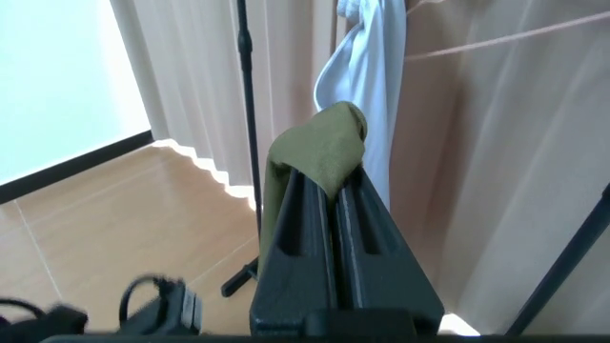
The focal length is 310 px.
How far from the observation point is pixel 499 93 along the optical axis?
1.974ft

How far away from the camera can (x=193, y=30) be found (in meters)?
0.96

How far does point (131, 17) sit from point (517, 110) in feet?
4.16

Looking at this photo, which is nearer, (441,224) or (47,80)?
(441,224)

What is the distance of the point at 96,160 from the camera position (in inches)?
68.73

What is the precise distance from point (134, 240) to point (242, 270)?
1.659ft

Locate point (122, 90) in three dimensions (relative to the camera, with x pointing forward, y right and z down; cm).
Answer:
(169.0, -98.6, -45.2)

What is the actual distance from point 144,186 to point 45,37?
2.584 feet

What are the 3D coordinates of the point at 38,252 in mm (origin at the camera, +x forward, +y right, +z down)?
(1258, -1080, 326)

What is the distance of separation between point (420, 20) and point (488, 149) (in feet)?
1.01

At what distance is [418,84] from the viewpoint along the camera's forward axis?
0.66m

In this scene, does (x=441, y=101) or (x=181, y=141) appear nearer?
(x=441, y=101)

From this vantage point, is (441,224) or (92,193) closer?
(441,224)

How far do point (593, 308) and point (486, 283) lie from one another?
21.5cm

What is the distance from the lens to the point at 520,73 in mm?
564

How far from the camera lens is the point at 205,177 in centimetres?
158.7

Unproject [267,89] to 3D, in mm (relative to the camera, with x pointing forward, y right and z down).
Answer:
(935, -105, -251)

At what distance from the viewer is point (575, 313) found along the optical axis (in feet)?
2.41

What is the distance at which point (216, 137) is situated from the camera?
1239 mm

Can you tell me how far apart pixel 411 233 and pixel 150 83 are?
1.20 metres

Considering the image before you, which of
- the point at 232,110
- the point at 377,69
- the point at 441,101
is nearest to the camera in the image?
the point at 377,69

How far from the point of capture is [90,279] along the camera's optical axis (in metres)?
1.14

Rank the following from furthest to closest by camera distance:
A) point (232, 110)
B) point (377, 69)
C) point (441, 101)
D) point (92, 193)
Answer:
point (92, 193) > point (232, 110) > point (441, 101) > point (377, 69)
